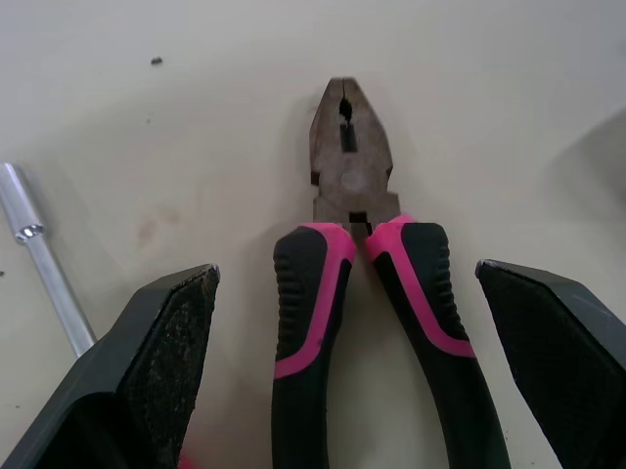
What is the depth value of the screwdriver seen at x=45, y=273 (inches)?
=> About 4.6 inches.
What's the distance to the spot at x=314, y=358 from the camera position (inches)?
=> About 3.8 inches.
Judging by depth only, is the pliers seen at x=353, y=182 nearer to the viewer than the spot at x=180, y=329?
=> No.
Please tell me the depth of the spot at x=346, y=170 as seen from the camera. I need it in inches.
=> About 5.0 inches.
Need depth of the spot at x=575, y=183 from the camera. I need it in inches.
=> About 5.3 inches.
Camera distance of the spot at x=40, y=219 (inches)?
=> About 4.9 inches.
